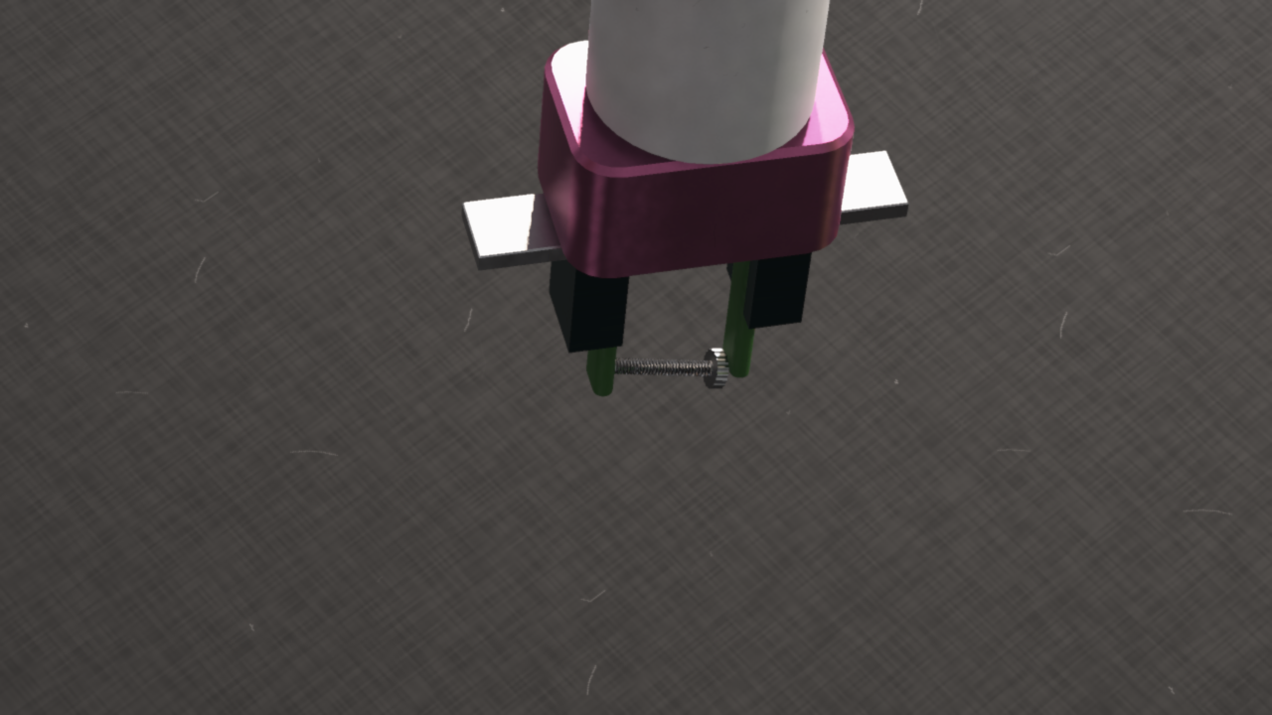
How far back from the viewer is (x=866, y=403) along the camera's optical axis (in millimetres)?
1521

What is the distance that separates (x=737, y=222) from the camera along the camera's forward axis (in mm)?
1030

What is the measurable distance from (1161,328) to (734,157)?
0.569m

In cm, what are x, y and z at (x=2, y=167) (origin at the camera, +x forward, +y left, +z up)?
(158.8, 27.0, 8.1)

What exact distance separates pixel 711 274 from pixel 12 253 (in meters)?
0.293

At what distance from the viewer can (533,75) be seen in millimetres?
1613

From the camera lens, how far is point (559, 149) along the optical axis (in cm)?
102.6

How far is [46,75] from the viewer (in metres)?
1.615

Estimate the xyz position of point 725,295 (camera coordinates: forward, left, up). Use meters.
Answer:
(1.550, -0.037, 0.026)

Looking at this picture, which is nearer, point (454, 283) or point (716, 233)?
point (716, 233)

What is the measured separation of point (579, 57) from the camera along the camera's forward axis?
1.035 meters

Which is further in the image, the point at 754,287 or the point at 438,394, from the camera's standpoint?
the point at 438,394

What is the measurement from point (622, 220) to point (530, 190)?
56.4 centimetres

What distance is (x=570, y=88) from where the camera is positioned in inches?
40.40

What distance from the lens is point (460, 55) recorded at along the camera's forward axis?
161.9 cm

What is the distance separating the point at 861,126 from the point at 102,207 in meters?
0.324

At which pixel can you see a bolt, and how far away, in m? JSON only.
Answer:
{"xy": [708, 367], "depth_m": 1.112}

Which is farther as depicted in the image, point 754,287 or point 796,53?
point 754,287
